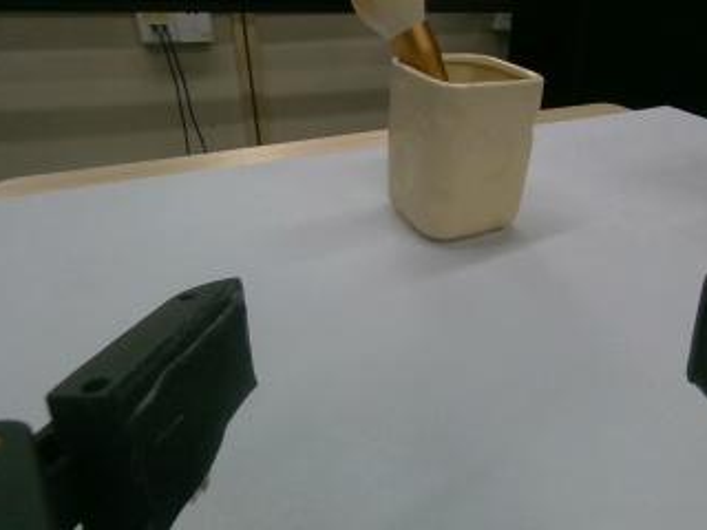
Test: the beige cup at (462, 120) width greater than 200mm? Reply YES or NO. NO.
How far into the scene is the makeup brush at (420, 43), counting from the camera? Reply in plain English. About 301mm.
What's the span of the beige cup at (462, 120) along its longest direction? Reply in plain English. Maybe 135mm.
